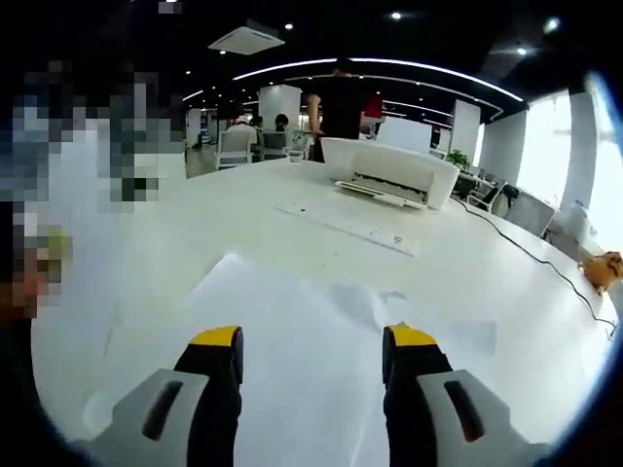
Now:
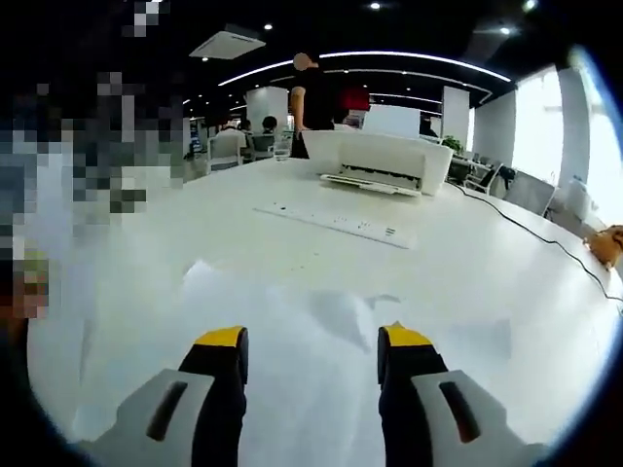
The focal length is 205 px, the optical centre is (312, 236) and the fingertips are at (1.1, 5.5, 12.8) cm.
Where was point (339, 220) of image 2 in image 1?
[353, 226]
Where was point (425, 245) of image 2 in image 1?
[429, 255]
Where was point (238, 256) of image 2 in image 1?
[264, 252]
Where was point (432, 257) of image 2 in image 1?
[434, 265]
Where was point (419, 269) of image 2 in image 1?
[422, 274]
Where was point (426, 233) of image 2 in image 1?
[430, 243]
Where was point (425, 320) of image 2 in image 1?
[427, 321]
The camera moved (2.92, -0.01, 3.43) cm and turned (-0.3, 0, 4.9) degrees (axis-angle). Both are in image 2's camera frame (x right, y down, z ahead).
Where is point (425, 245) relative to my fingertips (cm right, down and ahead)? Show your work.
In image 1: (429, 255)
Lens distortion: too large to triangulate
Depth by eye ≈ 27.0 cm
Right of the camera ≈ 16.8 cm
Down from the camera ≈ 1.4 cm
From the fingertips = (right, down, depth) - fingertips = (16.8, 1.4, 27.0) - (1.1, 5.5, 12.8) = (15.7, -4.1, 14.2) cm
Is that point where the fingertips would close? no
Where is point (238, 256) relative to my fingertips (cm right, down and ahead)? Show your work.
In image 1: (264, 252)
Lens distortion: too large to triangulate
Depth by eye ≈ 25.2 cm
Right of the camera ≈ -9.6 cm
Down from the camera ≈ 2.6 cm
From the fingertips = (right, down, depth) - fingertips = (-9.6, 2.6, 25.2) - (1.1, 5.5, 12.8) = (-10.7, -2.9, 12.4) cm
Is that point where the fingertips would close? no
